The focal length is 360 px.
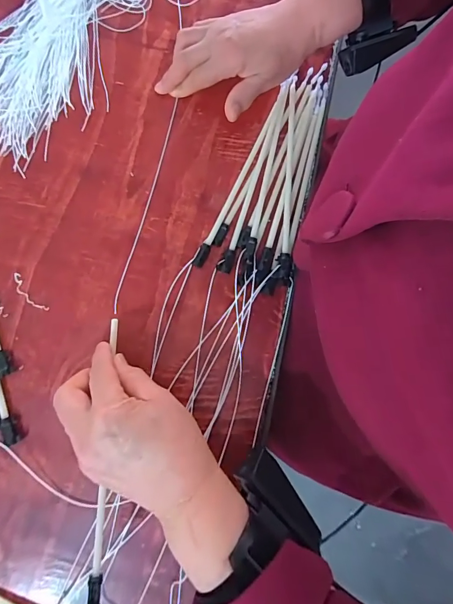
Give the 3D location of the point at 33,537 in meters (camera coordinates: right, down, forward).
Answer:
(-0.162, 0.185, 0.346)

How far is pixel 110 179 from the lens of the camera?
350mm

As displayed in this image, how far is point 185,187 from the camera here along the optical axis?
1.165 feet

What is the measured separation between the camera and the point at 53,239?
347mm

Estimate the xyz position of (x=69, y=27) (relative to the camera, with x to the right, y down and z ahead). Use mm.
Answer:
(-175, -304, 333)

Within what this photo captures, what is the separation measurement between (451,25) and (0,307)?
41.3 cm

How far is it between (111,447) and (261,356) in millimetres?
153

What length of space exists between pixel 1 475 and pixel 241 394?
21.8 centimetres

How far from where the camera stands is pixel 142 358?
35.4 centimetres

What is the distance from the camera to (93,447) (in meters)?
0.264

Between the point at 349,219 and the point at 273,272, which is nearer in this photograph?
the point at 349,219

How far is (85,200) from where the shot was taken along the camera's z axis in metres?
0.348

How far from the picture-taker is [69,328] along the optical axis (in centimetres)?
34.9

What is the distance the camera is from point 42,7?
1.065ft

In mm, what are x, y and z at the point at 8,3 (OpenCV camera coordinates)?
(-256, -347, 341)

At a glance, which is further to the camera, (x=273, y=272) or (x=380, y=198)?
(x=273, y=272)

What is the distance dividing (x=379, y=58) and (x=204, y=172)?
0.693 feet

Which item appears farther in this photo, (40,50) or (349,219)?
(40,50)

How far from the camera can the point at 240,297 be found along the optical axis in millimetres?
354

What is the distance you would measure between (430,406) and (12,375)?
0.329m

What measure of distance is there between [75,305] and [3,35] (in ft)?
1.021
